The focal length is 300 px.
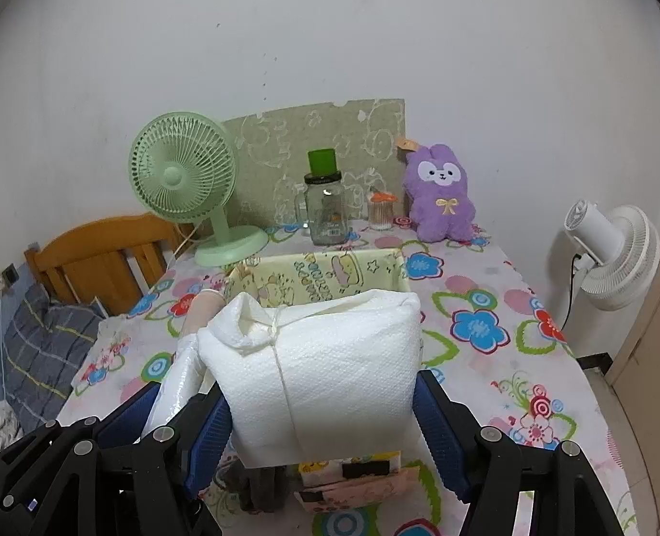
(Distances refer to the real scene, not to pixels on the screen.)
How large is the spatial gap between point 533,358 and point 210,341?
34.9cm

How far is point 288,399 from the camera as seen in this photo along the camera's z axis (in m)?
0.09

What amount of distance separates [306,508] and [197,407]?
173 millimetres

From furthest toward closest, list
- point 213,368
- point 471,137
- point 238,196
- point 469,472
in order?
point 238,196
point 471,137
point 213,368
point 469,472

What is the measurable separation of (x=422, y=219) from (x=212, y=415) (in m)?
0.54

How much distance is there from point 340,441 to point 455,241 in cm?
53.2

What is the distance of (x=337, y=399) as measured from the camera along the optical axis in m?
0.10

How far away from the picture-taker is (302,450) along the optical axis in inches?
3.96

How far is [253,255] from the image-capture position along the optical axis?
598 mm

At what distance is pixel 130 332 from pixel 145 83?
61.8cm

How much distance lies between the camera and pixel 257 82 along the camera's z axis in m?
0.56

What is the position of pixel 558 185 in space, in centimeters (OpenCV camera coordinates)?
(60.6, -24.0, 59.6)

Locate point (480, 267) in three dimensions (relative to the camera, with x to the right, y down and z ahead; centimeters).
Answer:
(25.9, -0.6, 46.4)

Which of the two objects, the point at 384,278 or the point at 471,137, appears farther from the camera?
the point at 471,137

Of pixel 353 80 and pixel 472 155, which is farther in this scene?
pixel 472 155

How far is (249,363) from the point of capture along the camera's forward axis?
0.09 meters

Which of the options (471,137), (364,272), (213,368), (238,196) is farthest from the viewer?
(238,196)

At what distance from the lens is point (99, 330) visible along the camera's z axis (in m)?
0.64

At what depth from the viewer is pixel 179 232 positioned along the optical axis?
709mm

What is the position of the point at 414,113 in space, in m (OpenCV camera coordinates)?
(0.184, -0.346, 0.575)

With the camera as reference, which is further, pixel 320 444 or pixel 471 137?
pixel 471 137

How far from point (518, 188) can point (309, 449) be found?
0.76 m

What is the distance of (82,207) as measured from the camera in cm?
71.4
